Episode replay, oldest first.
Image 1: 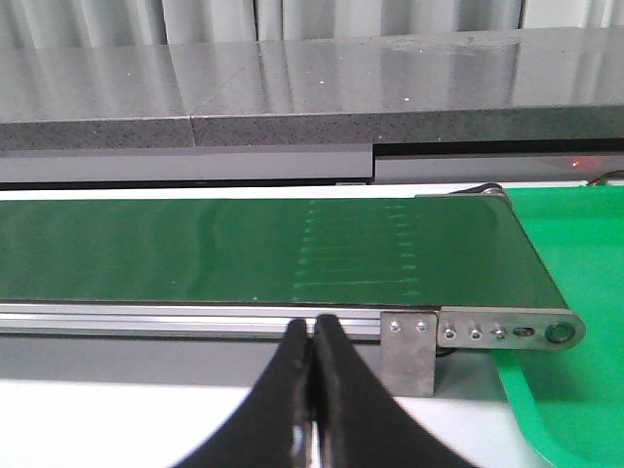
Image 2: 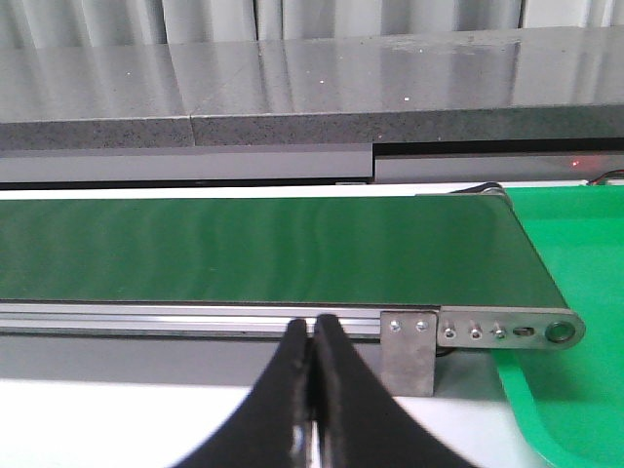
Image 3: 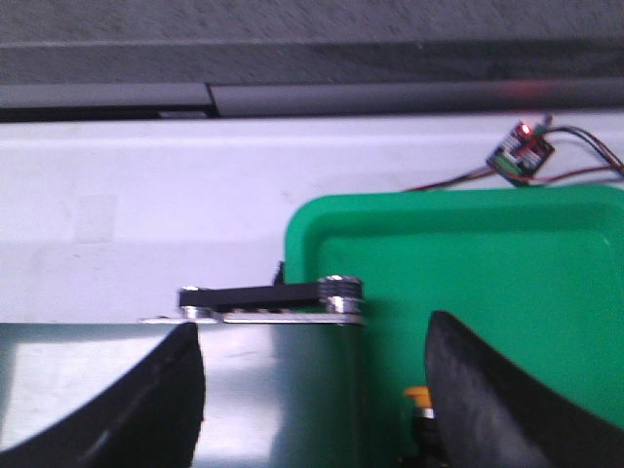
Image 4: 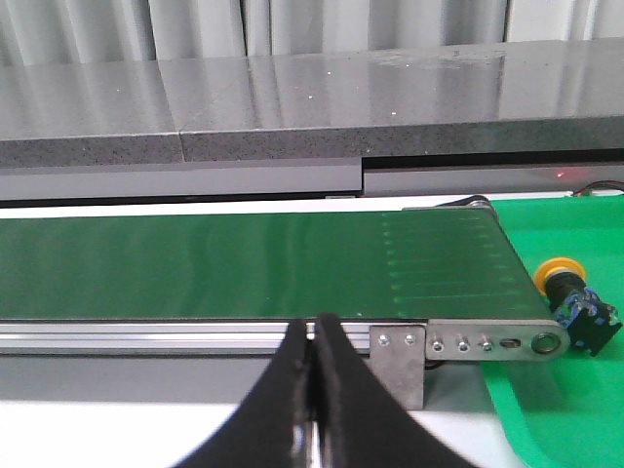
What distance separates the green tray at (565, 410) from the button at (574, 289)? 0.092 meters.
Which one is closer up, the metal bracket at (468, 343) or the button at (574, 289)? The metal bracket.
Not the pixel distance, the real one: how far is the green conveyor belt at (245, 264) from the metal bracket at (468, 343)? 0.165 meters.
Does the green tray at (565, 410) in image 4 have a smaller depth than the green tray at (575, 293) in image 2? Yep.
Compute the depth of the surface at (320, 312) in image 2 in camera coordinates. 0.293 meters.
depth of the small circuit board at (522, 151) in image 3 0.383 meters.
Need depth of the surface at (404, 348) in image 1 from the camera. 0.294 meters.
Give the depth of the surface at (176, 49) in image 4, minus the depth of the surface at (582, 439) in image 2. 0.781 meters.
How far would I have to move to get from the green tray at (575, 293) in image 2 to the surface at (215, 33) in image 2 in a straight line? 0.911 meters.
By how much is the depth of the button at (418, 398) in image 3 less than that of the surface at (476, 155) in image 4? 0.284 meters.
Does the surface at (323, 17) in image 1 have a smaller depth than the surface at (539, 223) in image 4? Nope.
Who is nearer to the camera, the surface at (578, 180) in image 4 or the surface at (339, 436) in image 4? The surface at (339, 436) in image 4.
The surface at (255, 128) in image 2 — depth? 0.568 meters.
